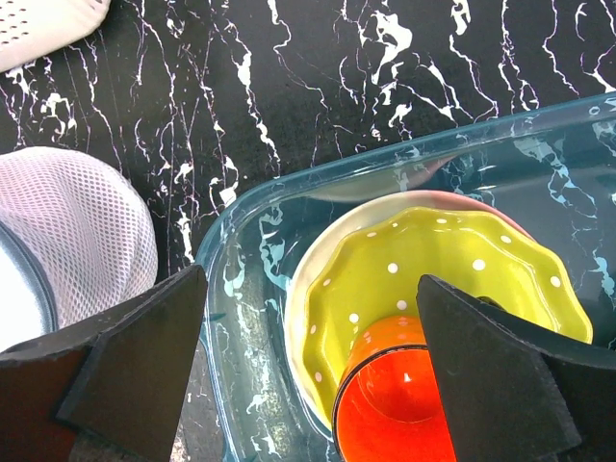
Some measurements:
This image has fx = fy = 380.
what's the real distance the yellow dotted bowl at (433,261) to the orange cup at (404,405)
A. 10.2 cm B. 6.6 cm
A. 10.2 cm
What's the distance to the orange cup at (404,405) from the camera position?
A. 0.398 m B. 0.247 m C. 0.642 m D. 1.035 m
B. 0.247 m
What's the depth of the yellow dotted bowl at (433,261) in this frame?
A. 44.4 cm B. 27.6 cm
B. 27.6 cm
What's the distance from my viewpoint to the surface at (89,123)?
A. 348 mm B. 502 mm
A. 348 mm
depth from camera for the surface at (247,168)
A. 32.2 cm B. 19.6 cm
A. 32.2 cm
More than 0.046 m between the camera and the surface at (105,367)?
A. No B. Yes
B. Yes
